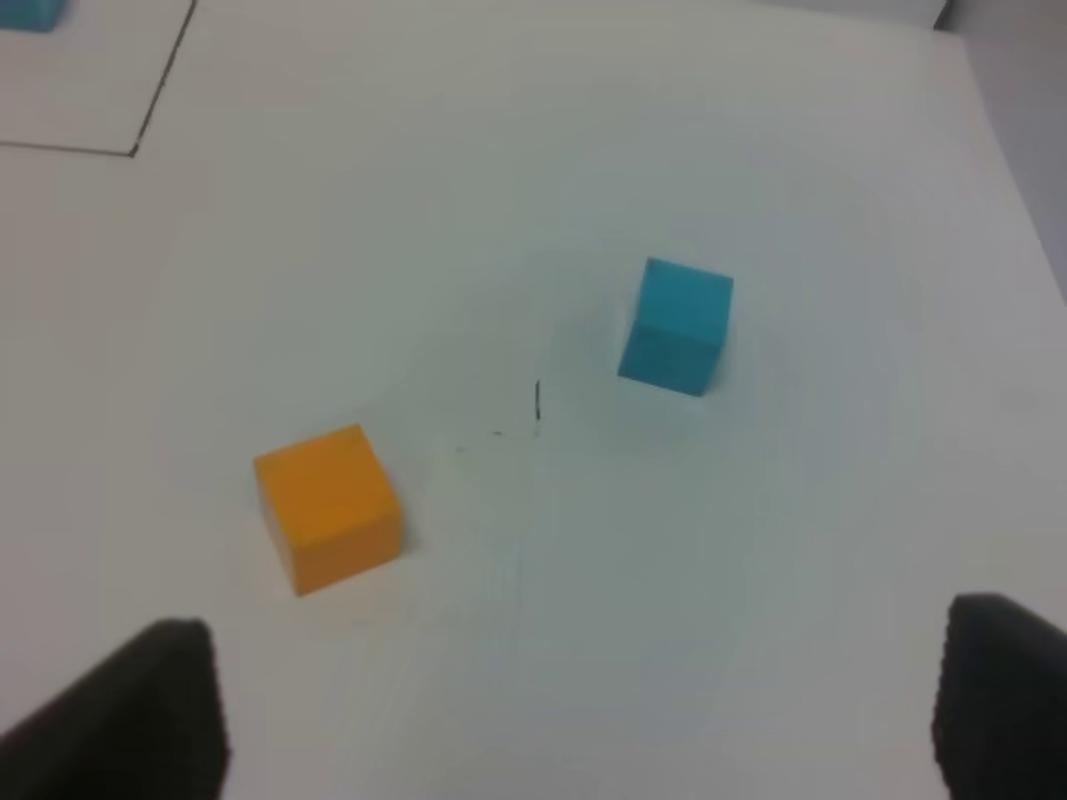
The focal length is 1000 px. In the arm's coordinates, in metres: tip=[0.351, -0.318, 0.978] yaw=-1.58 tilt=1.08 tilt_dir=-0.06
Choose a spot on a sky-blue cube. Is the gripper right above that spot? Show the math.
Sky-blue cube: pixel (676, 325)
Going straight down, the gripper lands: below the image
Gap right in the image ≈ 0.079 m
Gap up in the image ≈ 0.249 m
Image right, in the arm's axes = (cos(yaw), sin(yaw)) = (cos(-1.58), sin(-1.58)) = (-0.009, -1.000)
Image up, in the arm's axes = (-sin(yaw), cos(yaw)) = (1.000, -0.009)
Move = gap right * image right + gap up * image up = 0.079 * (-0.009, -1.000) + 0.249 * (1.000, -0.009) = (0.248, -0.081) m
Target = tip + move = (0.351, -0.318) + (0.248, -0.081) = (0.599, -0.399) m
Length of the move = sqrt(0.248^2 + (-0.081)^2) = 0.261 m
Lined up (within 0.02 m)? 0.261 >= 0.02, so no
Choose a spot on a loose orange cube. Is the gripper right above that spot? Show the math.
Loose orange cube: pixel (329, 505)
Going straight down, the gripper lands: below the image
Gap right in the image ≈ -0.057 m
Gap up in the image ≈ 0.147 m
Image right, in the arm's axes = (cos(yaw), sin(yaw)) = (cos(-1.58), sin(-1.58)) = (-0.009, -1.000)
Image up, in the arm's axes = (-sin(yaw), cos(yaw)) = (1.000, -0.009)
Move = gap right * image right + gap up * image up = -0.057 * (-0.009, -1.000) + 0.147 * (1.000, -0.009) = (0.148, 0.056) m
Target = tip + move = (0.351, -0.318) + (0.148, 0.056) = (0.499, -0.262) m
Length of the move = sqrt(0.148^2 + 0.056^2) = 0.158 m
Lined up (within 0.02 m)? 0.158 >= 0.02, so no
